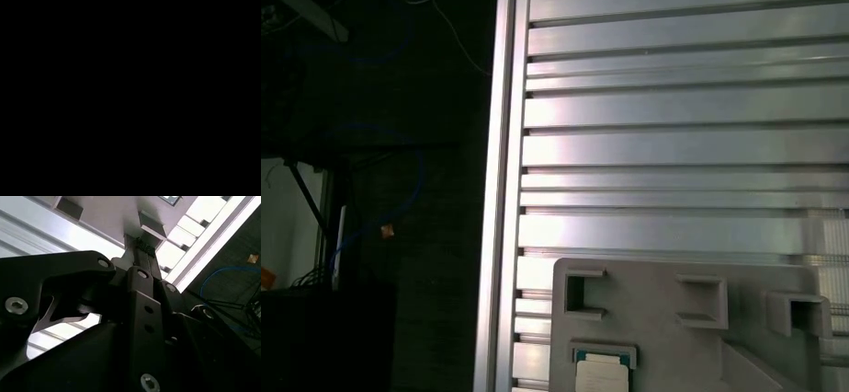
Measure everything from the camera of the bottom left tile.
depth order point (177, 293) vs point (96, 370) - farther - point (177, 293)
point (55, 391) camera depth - 6.3 cm
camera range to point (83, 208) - 30.3 cm
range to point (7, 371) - 7.2 cm
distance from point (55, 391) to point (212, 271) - 136.6 cm
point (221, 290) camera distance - 142.4 cm
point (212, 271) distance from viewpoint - 135.0 cm
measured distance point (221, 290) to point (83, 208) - 124.7 cm
